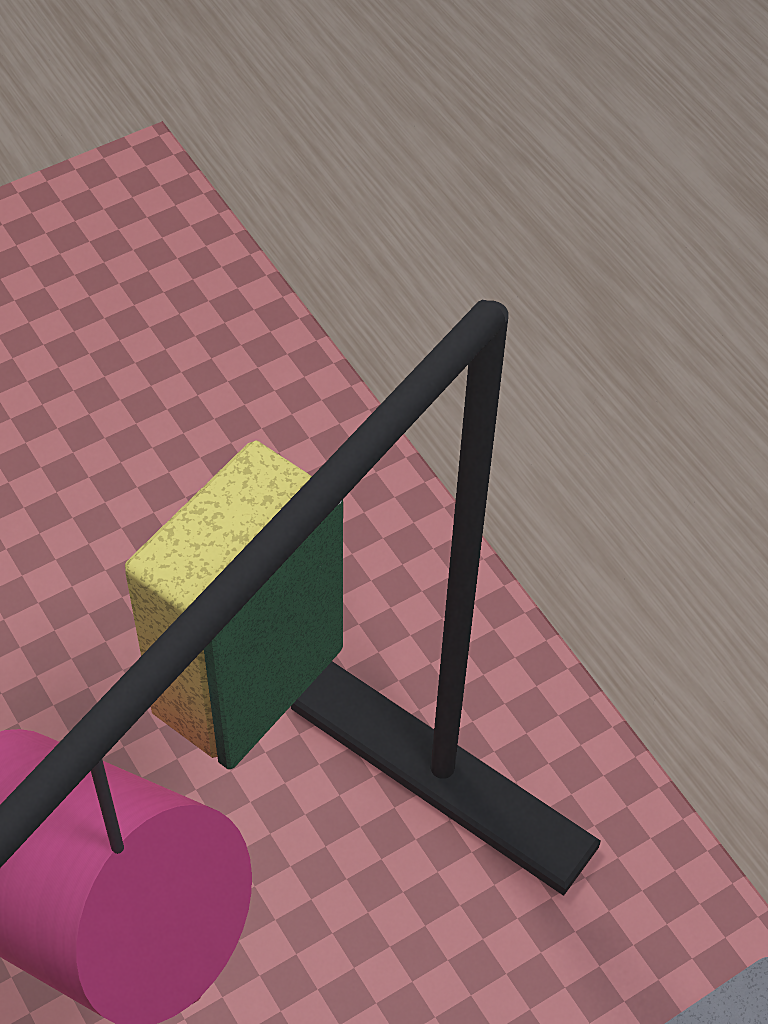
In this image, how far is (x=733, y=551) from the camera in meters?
1.98

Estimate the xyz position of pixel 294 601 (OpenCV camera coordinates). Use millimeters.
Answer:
(-28, 28, 558)

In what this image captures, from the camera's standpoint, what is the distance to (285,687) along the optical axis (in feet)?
1.95

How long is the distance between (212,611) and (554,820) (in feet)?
1.22

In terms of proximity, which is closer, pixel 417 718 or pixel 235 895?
pixel 235 895

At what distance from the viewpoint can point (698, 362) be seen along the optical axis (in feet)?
6.99

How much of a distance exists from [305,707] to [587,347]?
1.34m

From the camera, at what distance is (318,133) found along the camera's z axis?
233.6cm

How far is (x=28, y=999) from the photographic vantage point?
791mm

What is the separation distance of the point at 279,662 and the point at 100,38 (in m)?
2.01

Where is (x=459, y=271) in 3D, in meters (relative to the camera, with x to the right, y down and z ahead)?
(0.094, -0.298, 2.206)

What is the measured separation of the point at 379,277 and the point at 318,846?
1.44 meters

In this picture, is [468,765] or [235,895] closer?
[235,895]

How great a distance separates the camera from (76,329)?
3.306 feet

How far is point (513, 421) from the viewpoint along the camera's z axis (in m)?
2.08

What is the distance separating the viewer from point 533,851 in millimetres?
822

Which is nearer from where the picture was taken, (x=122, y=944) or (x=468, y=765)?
(x=122, y=944)
